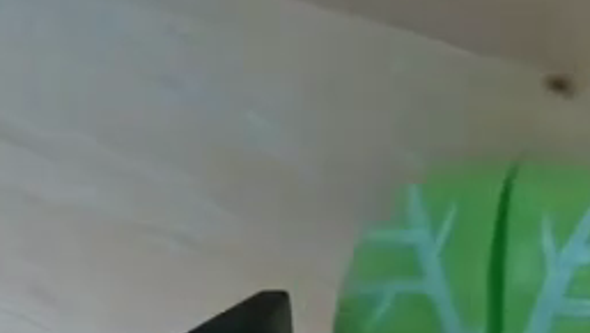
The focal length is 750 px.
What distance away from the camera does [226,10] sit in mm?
116

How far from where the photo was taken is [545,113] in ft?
0.357

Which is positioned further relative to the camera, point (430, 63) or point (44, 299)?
point (44, 299)

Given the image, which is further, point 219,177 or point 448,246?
point 219,177

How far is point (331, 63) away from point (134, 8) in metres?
0.031

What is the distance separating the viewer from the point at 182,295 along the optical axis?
14.3 cm

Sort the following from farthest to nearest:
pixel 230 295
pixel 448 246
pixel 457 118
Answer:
pixel 230 295, pixel 457 118, pixel 448 246

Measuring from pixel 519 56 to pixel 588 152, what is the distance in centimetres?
1.9

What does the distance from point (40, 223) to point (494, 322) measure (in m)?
0.091

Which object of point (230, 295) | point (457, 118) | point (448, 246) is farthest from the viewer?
point (230, 295)

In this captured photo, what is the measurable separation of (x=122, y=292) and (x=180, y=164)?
3.2cm

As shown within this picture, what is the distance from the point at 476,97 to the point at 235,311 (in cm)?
4.7

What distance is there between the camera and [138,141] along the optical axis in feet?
0.429

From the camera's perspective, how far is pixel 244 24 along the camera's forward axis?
11.6cm

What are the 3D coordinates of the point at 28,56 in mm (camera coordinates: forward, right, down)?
(130, -42, -17)

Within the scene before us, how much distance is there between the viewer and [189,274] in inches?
5.53

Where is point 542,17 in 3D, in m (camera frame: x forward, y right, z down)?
(0.103, 0.035, -0.021)

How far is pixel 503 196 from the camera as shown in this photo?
3.78 inches

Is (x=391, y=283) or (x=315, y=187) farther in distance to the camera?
(x=315, y=187)

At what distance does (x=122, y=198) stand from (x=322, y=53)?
0.046 metres

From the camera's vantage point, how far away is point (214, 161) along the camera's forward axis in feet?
0.422

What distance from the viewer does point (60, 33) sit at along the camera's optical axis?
0.126 metres

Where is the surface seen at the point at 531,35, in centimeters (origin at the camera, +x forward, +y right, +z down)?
(10.5, 3.4, -1.9)
